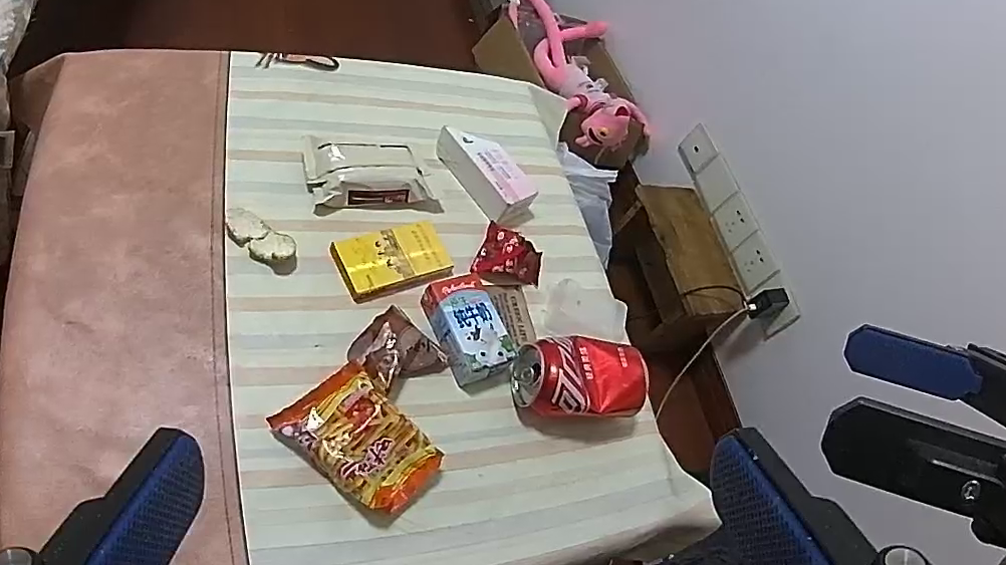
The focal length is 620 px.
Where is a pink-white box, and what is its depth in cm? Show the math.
Pixel: (488, 175)
Endpoints: (450, 127), (527, 221)
Apparent span = sqrt((527 - 450)**2 + (221 - 127)**2) = 122 px
Actual span ~ 11.1 cm
Depth = focal length * actual span / apparent span = 620 * 11.1 / 122 = 56.4 cm
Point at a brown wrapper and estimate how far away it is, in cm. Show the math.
Pixel: (401, 345)
Endpoints: (367, 327), (416, 375)
Apparent span = sqrt((416 - 367)**2 + (375 - 327)**2) = 69 px
Actual span ~ 5.0 cm
Depth = focal length * actual span / apparent span = 620 * 5.0 / 69 = 44.9 cm
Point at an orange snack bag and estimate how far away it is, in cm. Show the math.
Pixel: (355, 441)
Endpoints: (310, 391), (416, 498)
Apparent span = sqrt((416 - 310)**2 + (498 - 391)**2) = 151 px
Actual span ~ 9.9 cm
Depth = focal length * actual span / apparent span = 620 * 9.9 / 151 = 40.6 cm
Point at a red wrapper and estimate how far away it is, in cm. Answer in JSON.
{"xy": [506, 257], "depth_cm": 51.4}
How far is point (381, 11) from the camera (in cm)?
145.7
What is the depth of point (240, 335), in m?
0.40
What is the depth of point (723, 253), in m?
1.18
